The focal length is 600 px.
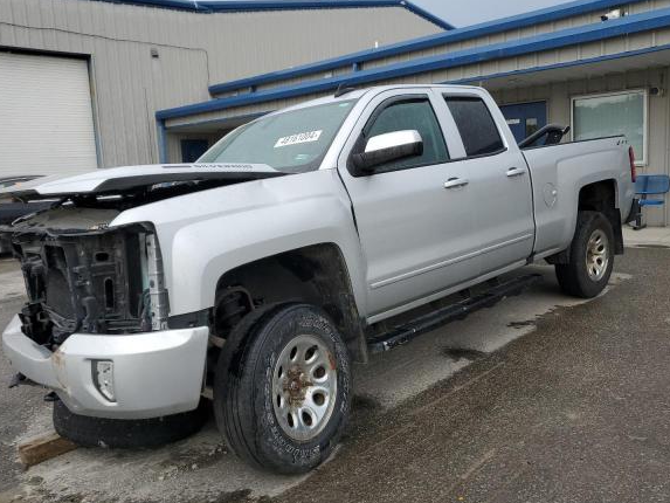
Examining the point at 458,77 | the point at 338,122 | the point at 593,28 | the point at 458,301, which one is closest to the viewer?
the point at 338,122

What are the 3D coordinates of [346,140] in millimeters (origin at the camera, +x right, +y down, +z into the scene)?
(71, -673, 3683)

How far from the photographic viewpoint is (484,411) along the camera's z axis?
3723mm

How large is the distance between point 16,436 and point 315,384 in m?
2.06

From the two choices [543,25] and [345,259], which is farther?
[543,25]

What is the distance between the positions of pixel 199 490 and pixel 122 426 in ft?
2.24

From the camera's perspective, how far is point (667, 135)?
10799 millimetres

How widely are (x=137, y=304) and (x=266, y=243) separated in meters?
0.68

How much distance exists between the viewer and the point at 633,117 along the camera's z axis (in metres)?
11.1

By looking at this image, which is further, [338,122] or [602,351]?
[602,351]

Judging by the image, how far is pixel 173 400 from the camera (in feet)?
8.78

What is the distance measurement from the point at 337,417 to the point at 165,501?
955 mm

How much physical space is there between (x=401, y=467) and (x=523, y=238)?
2.49 meters

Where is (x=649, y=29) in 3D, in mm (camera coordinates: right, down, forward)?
(4404, -3103, 8594)

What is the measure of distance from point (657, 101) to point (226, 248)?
1040 cm

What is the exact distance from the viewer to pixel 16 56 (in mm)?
15239

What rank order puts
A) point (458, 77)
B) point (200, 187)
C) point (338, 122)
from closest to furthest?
point (200, 187)
point (338, 122)
point (458, 77)

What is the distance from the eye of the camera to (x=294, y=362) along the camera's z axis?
10.1ft

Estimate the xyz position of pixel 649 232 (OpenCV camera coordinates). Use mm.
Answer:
(5484, -335, 10664)

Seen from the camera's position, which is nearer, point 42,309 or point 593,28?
point 42,309

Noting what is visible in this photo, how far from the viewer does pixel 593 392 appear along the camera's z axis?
3.94m

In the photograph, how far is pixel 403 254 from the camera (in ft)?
12.5

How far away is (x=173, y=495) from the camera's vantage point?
2.98m
